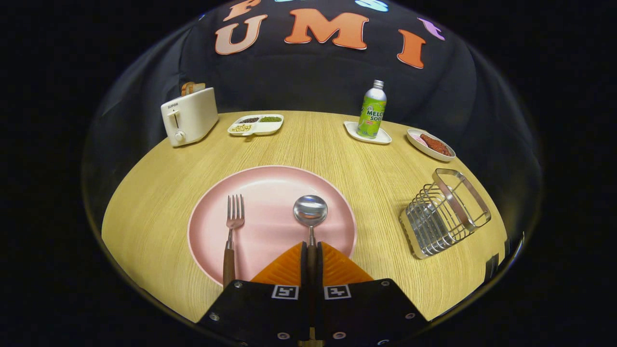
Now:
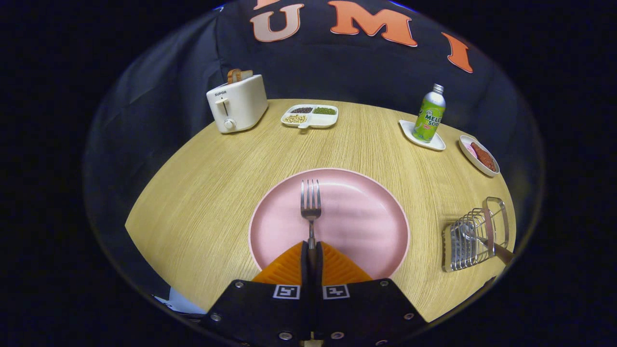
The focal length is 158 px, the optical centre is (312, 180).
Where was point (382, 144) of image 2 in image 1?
[324, 144]
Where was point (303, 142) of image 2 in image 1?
[247, 149]
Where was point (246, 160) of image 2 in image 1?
[192, 168]
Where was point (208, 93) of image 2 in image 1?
[162, 106]
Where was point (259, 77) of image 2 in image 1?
[211, 90]
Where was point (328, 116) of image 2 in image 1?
[273, 124]
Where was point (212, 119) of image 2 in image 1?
[165, 134]
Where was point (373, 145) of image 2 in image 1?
[314, 145]
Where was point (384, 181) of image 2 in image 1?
[325, 176]
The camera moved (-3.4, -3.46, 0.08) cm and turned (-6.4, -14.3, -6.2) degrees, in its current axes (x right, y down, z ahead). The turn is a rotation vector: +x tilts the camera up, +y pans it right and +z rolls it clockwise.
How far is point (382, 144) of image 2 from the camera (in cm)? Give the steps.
Match in image 1: (324, 144)
Lens distortion: too large to triangulate
Estimated depth ≈ 33.9 cm
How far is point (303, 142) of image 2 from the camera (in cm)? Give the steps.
Match in image 1: (247, 149)
Lens distortion: too large to triangulate
Estimated depth ≈ 34.0 cm
